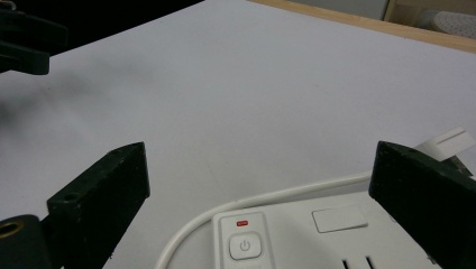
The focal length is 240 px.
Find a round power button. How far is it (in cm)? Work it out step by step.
Position in the image: (244, 247)
Edge pixels: (229, 246), (261, 246)
Apparent size = 261 - 229 = 32 px
Real size: about 1.8 cm
Distance = focal length * real size / apparent size = 240 * 1.8 / 32 = 13.5 cm
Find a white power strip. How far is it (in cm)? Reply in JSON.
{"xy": [313, 235], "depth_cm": 13.9}
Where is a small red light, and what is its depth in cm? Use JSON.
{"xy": [241, 222], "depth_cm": 14.8}
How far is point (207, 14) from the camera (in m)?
0.49
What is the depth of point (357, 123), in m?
0.23
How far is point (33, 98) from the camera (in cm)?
32.2
